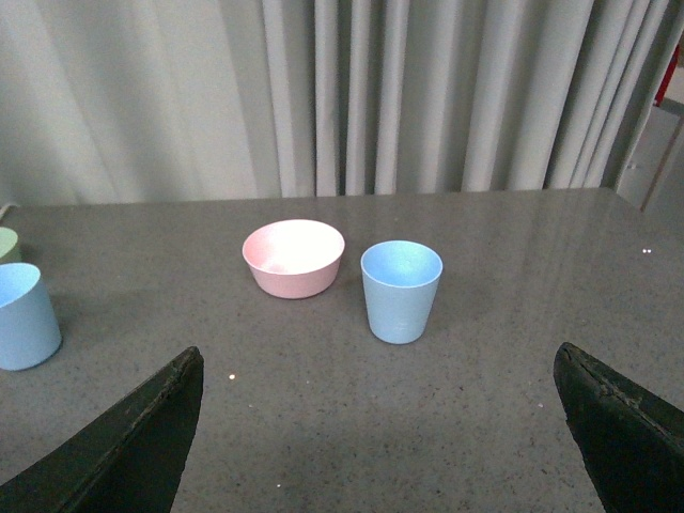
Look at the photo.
How much further along its pointing direction must the tool tip go to reach the level of the cup @ <402, 269>? Roughly is fine.
31 cm
Compared with the jaws, is the cup @ <402, 269> on the left or the right?
right
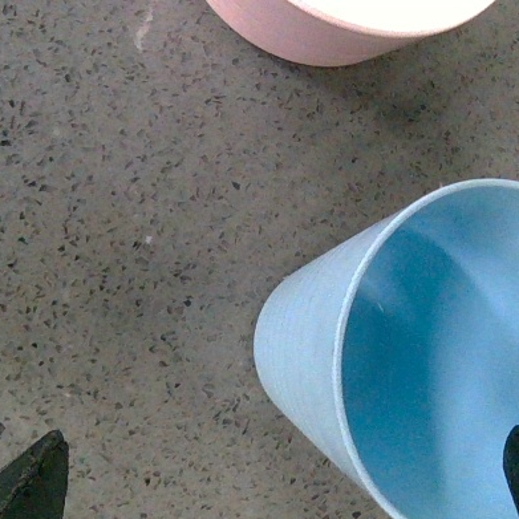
How much further along its pointing direction must the tool tip go to reach the level of the round pink bowl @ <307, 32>? Roughly is fine.
10 cm
Compared with the jaws, is the cup @ <474, 317> on the left or the right?
right
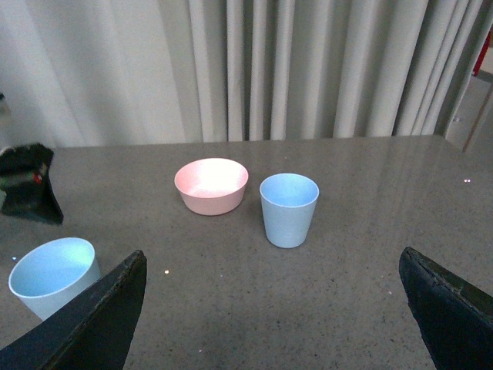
How much further along its pointing direction must the tool tip go to reach the level of the cup @ <290, 194>? Roughly is fine.
31 cm
Compared with the jaws, is the cup @ <290, 194> on the left or the right?
right
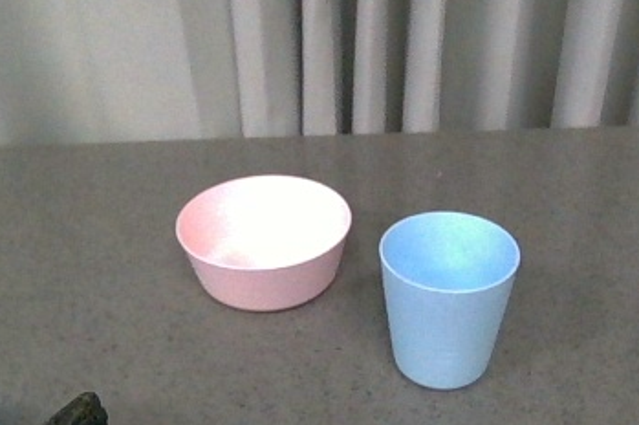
How much further along its pointing direction must the tool tip go to reach the level of the cup @ <447, 261>? Roughly is fine.
31 cm
Compared with the jaws, is the cup @ <447, 261> on the left or the right?
right
